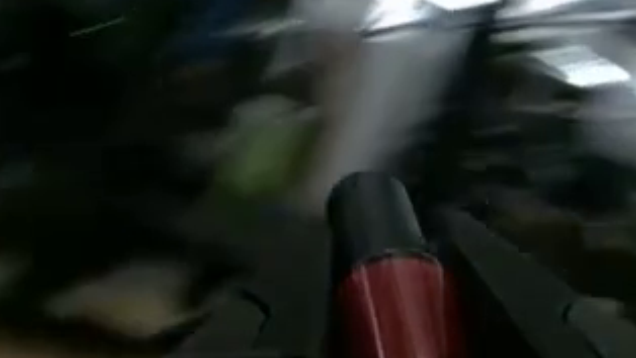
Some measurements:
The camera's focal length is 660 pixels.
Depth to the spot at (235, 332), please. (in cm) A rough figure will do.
7 centimetres
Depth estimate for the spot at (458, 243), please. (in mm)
93 millimetres
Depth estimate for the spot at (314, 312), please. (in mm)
73 millimetres
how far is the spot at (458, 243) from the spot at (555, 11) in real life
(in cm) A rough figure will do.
365 centimetres
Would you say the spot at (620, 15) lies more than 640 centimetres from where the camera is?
No
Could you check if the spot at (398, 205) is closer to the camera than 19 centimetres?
Yes
